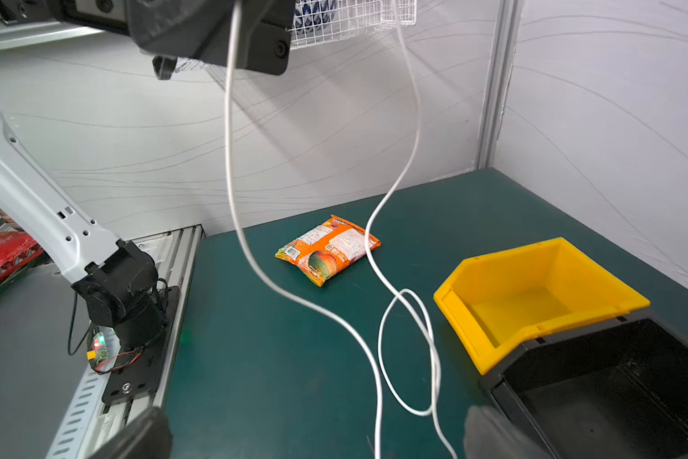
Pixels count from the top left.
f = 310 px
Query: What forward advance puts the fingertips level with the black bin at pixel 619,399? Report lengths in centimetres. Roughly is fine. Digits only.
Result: 17
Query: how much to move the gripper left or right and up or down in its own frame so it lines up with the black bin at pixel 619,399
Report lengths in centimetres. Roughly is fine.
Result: right: 33; down: 19
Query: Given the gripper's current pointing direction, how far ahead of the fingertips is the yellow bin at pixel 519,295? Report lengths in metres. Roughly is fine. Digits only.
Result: 0.30
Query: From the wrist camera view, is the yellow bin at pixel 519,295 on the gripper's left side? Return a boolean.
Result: false
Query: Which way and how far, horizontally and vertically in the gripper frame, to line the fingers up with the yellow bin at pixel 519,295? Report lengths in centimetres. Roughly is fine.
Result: right: 29; down: 16
